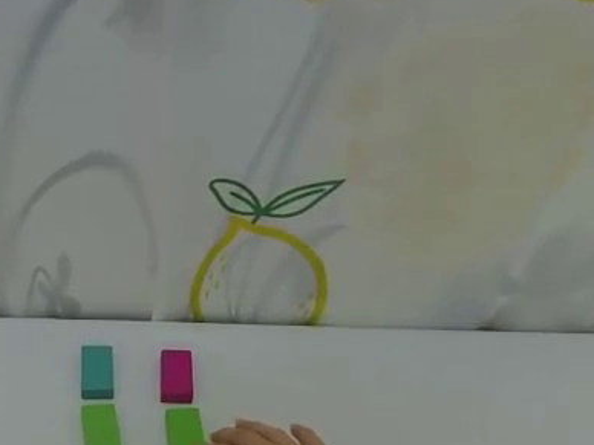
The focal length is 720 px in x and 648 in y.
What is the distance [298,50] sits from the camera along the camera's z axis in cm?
58.3

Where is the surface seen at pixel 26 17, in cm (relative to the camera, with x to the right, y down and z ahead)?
(-19.2, -16.1, 51.9)

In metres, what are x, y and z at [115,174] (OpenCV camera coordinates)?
(-0.153, -0.046, 0.610)

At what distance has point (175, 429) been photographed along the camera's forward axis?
562mm

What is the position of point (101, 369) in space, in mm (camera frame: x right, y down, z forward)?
(-170, 141, 607)

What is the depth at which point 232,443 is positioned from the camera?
0.50 meters

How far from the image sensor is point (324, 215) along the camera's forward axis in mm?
666

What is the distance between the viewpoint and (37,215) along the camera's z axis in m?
0.61

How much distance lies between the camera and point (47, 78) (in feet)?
1.80

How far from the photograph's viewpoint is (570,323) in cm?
77.3

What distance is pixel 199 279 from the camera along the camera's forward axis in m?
0.69

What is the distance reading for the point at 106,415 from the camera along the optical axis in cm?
56.5
